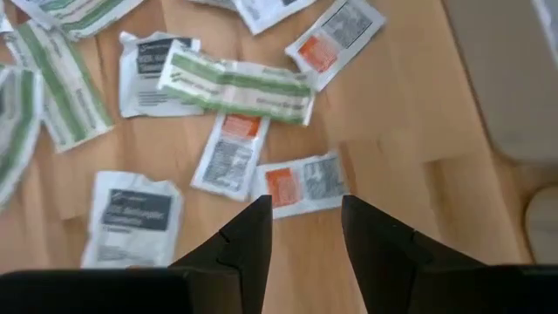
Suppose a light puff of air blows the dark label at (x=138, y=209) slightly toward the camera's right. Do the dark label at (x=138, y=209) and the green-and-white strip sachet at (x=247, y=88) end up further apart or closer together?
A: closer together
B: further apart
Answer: A: closer together
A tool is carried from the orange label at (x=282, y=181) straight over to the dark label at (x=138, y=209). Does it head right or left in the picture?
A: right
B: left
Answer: B: left
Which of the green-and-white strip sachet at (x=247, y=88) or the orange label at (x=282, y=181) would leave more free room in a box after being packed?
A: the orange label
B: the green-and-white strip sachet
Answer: A: the orange label
